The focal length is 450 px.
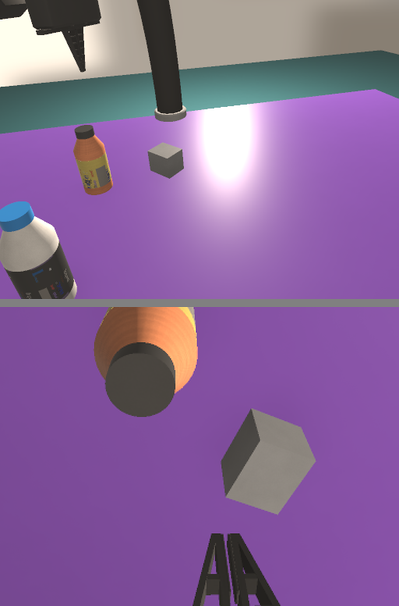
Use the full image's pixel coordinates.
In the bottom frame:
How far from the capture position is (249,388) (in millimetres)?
325

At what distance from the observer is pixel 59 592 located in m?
0.444

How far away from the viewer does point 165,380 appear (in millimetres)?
189

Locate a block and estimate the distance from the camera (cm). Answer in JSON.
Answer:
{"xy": [266, 462], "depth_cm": 30.8}

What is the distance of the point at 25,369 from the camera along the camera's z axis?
0.310 m

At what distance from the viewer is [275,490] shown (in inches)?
12.66

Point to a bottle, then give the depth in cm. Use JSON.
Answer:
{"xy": [147, 341], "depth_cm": 19.5}

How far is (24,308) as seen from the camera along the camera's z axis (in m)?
0.286

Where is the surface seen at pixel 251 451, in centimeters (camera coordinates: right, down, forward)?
(3.5, -0.3, 30.7)

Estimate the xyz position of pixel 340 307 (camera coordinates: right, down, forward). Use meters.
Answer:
(0.092, -0.098, 0.295)

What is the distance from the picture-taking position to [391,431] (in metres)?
0.351

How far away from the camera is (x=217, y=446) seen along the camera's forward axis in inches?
13.88
